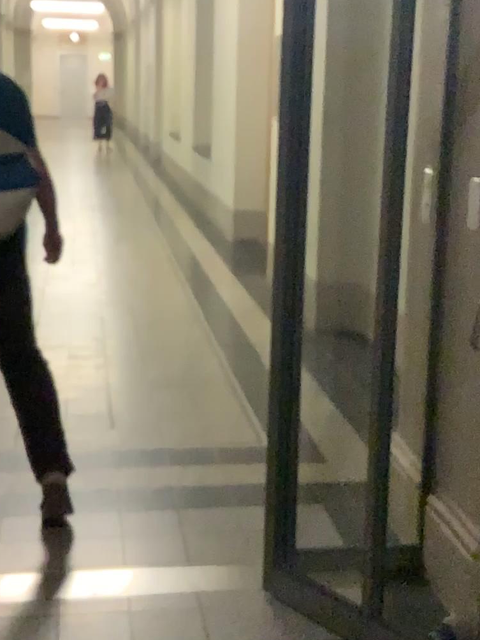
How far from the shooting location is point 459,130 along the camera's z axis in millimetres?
2860

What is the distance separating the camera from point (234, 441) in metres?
4.31

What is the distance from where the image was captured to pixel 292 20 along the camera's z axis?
289cm

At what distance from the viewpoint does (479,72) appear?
2775mm

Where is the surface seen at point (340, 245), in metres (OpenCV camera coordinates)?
(0.44, -0.33, 4.48)

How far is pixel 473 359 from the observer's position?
115 inches

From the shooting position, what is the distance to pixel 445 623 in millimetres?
2771

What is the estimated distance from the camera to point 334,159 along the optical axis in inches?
178

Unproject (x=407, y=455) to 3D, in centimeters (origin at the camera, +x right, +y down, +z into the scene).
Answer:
(46, 37, 288)

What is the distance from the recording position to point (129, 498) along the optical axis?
3709mm

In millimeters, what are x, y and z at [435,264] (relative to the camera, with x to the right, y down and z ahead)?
(577, -164, 3044)

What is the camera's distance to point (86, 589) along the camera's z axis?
9.98 ft

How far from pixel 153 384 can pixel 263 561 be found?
1.78 m
